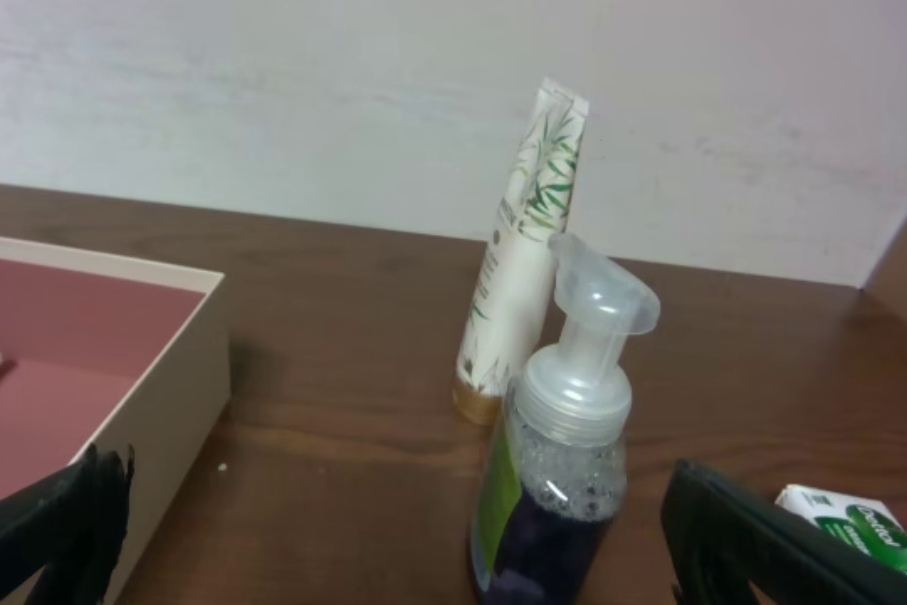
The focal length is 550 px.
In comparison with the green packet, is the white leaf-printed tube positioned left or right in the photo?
left
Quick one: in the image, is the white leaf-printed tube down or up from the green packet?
up
